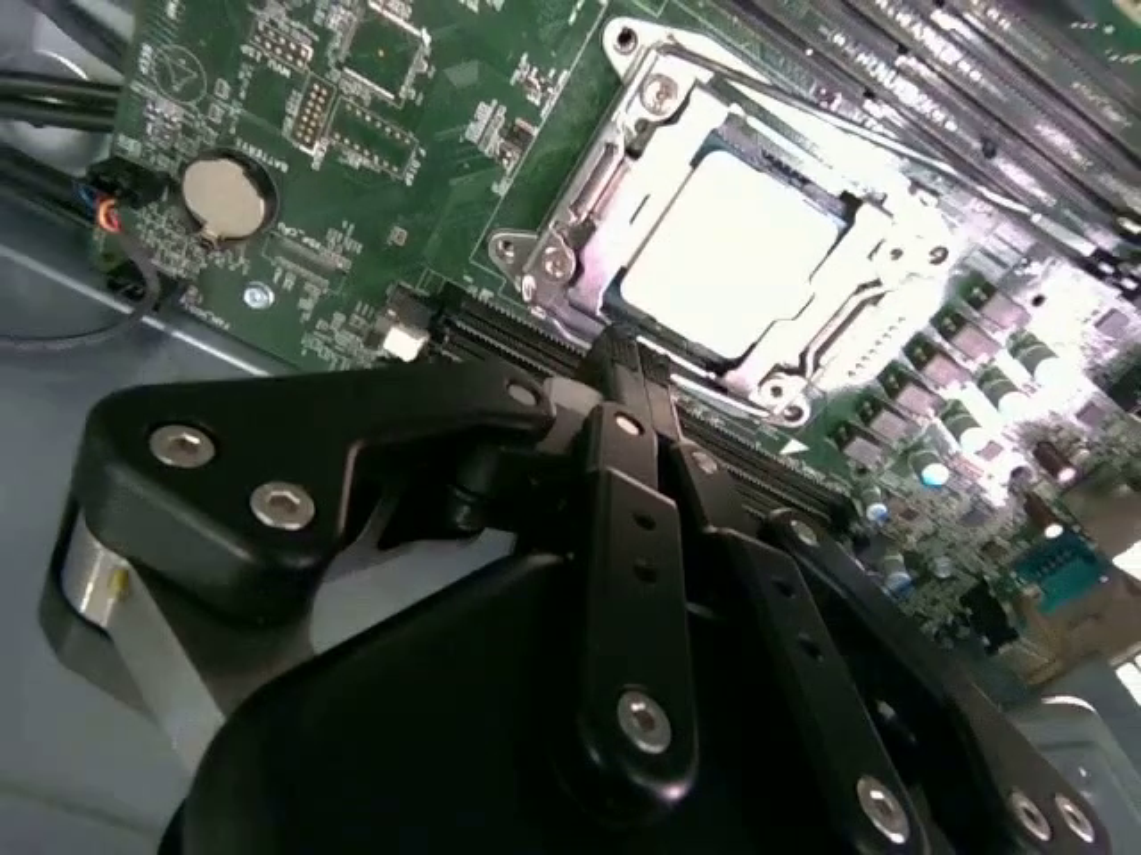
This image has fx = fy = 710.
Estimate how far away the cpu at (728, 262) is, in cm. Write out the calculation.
Real size: about 4.3 cm
Opposite edges: (684, 335), (777, 181)
Size in the image = sqrt((777 - 684)^2 + (335 - 181)^2) = 180 px
Depth = focal length * real size / size in the image = 710 * 4.3 / 180 = 17.0 cm
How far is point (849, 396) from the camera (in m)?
0.20
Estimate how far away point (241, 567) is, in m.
0.07
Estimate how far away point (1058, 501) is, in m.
0.22
